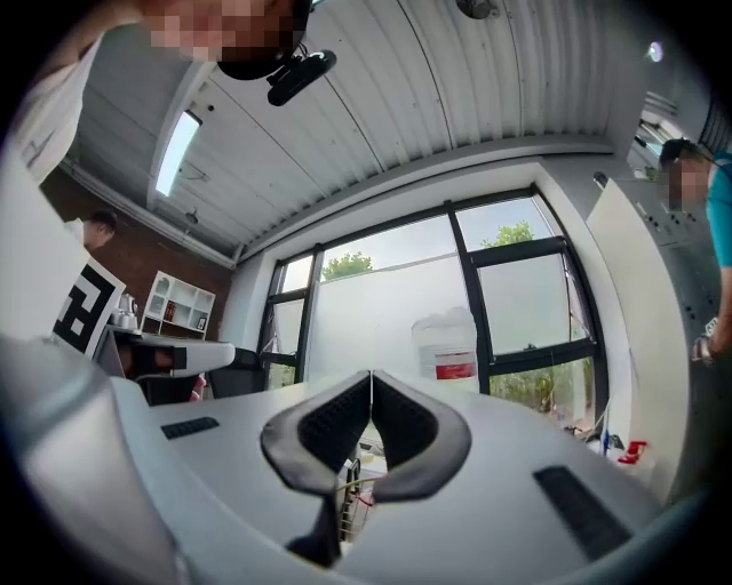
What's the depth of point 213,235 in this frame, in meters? 2.436 meters.
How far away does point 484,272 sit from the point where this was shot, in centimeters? 124.2 centimeters.
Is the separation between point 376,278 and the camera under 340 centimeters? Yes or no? Yes.
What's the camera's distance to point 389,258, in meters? 1.746 meters.
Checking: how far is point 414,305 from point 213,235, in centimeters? 353.9 centimeters.
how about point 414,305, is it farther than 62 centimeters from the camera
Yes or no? Yes.
